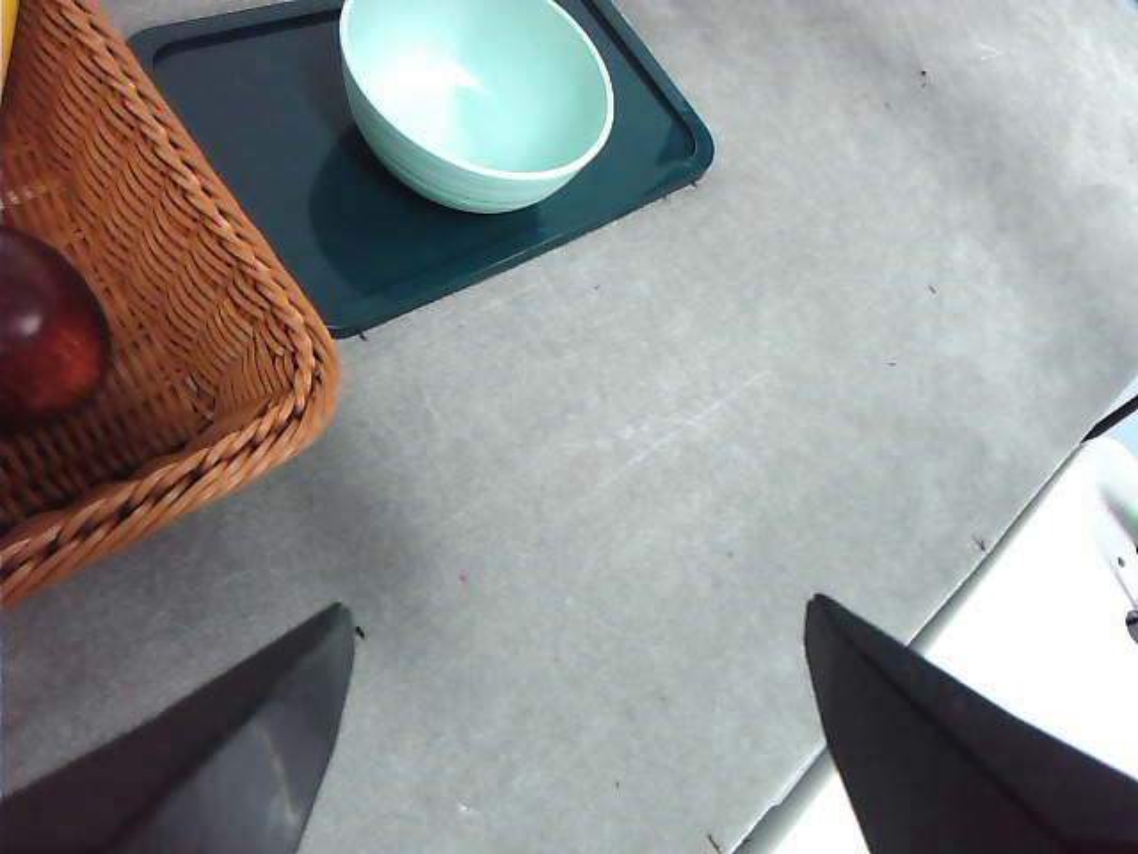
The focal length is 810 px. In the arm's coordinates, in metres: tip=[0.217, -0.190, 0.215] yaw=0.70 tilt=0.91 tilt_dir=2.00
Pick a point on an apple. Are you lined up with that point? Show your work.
Apple: at (54, 324)
Going straight down, the gripper lands at: (404, 768)
Gap right in the picture ≈ -0.124 m
Gap up in the picture ≈ 0.107 m
Picture right, in the arm's axes = (cos(yaw), sin(yaw)) = (cos(0.70), sin(0.70)) = (0.765, 0.644)
Picture up, in the arm's axes = (-sin(yaw), cos(yaw)) = (-0.644, 0.765)
Move = gap right × picture right + gap up × picture up = -0.124 × (0.765, 0.644) + 0.107 × (-0.644, 0.765) = (-0.164, 0.002) m
Goal = tip + move = (0.217, -0.190) + (-0.164, 0.002) = (0.053, -0.188) m
Length of the move = √((-0.164)² + 0.002²) = 0.164 m
Lined up (within 0.02 m)? 0.164 ≥ 0.02, so no
